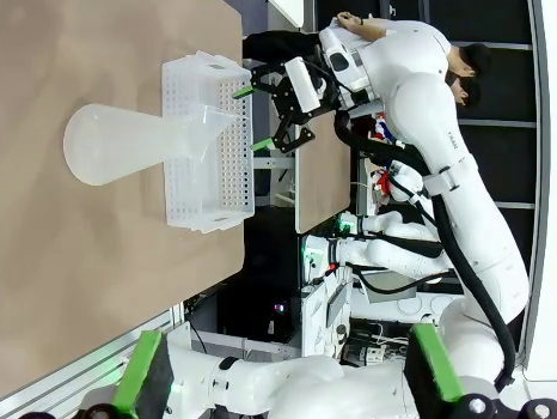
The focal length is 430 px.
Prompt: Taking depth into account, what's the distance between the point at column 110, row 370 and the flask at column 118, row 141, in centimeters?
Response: 44.3 centimeters.

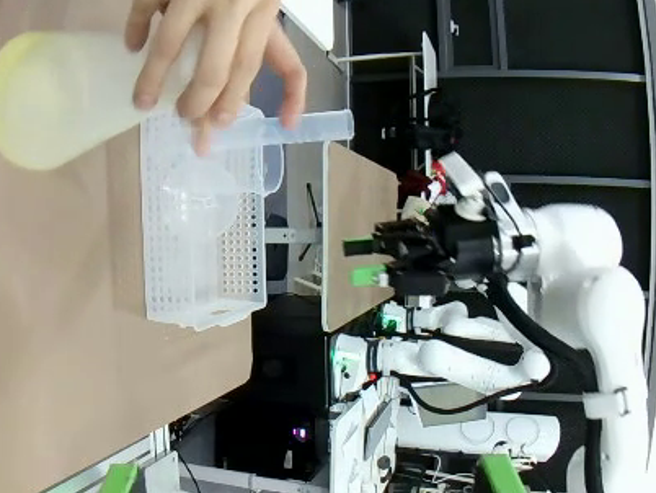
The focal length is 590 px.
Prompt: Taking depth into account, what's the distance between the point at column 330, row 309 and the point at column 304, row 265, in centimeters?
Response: 124.3 centimeters.

